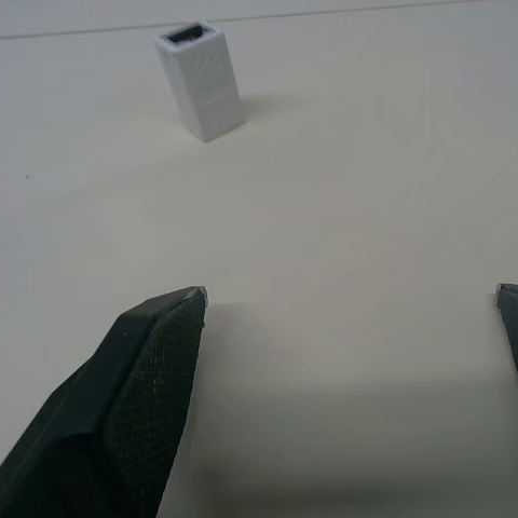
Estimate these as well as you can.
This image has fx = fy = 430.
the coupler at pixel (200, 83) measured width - 2.2 cm
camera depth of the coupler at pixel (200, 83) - 14.1 cm
